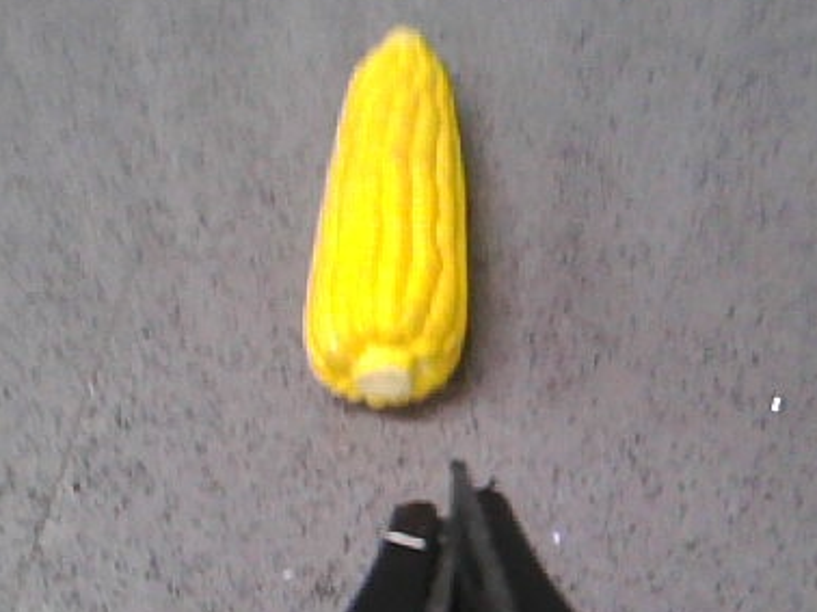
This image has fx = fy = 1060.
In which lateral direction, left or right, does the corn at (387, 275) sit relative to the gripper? left
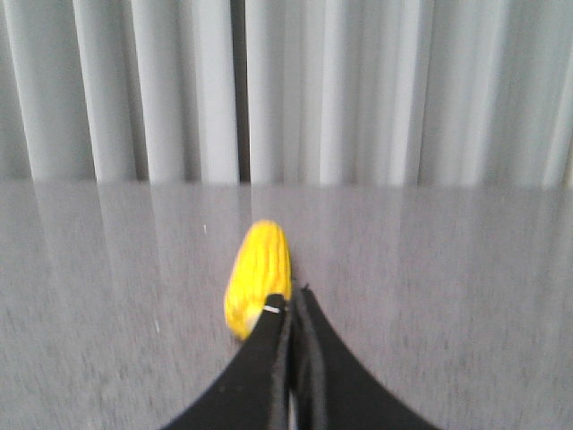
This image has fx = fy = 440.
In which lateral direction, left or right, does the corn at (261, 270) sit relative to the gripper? left
